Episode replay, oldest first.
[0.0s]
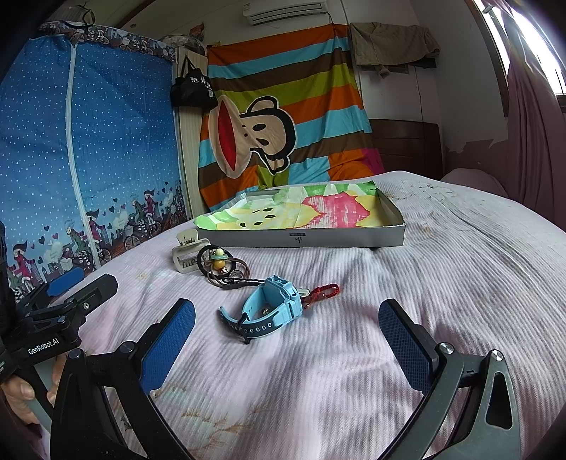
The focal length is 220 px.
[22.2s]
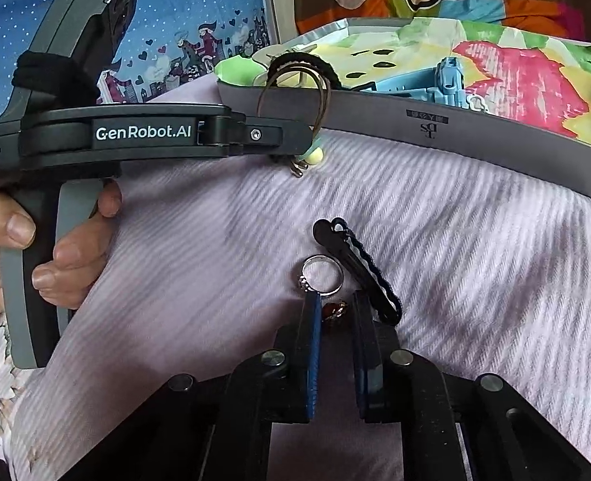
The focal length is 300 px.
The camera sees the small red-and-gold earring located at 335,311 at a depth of 0.112 m.
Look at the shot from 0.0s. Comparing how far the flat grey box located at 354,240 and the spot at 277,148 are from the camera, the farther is the spot at 277,148.
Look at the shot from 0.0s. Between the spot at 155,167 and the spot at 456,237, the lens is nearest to the spot at 456,237.
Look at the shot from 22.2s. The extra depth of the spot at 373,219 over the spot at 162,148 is 0.044 m.
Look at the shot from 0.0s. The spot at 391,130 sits 1.430 m from the camera.
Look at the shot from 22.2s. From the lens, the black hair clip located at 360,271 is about 0.117 m away.
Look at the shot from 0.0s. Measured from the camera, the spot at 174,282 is 0.264 m away.
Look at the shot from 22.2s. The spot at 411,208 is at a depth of 0.127 m.
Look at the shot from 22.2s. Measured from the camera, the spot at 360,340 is 0.085 m away.
